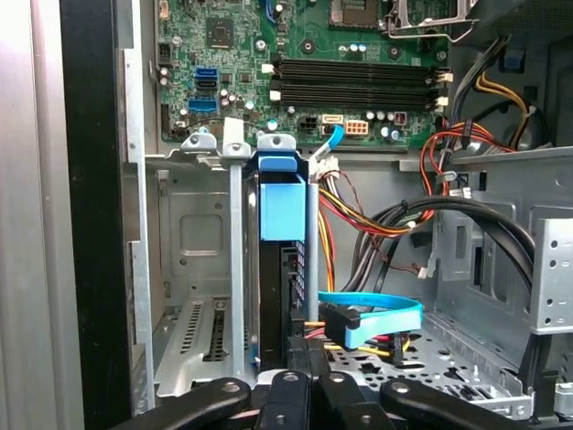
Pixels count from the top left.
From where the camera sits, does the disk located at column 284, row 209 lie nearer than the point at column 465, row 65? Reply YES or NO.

YES.

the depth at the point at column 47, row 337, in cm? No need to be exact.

Approx. 31 cm.

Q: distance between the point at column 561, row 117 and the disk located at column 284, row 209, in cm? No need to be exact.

Approx. 31 cm.

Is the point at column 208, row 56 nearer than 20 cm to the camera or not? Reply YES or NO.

NO.

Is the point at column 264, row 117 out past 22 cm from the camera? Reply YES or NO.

YES.

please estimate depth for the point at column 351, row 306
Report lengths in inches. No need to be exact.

Approx. 9 in.

